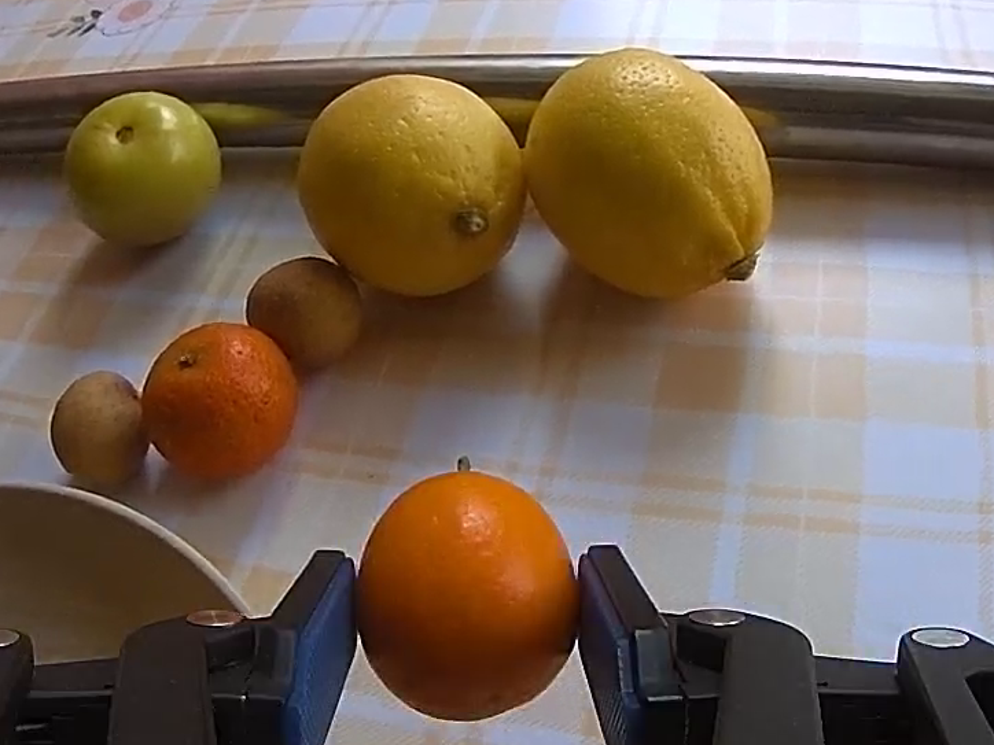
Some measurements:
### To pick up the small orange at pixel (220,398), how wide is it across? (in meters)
0.04 meters

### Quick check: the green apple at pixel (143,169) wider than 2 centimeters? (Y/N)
Y

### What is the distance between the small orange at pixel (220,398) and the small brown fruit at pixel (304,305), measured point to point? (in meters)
0.03 meters

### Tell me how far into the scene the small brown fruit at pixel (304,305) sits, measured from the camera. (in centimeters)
25 centimeters

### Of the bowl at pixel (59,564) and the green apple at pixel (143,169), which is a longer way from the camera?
the green apple

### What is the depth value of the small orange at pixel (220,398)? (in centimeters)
23 centimeters

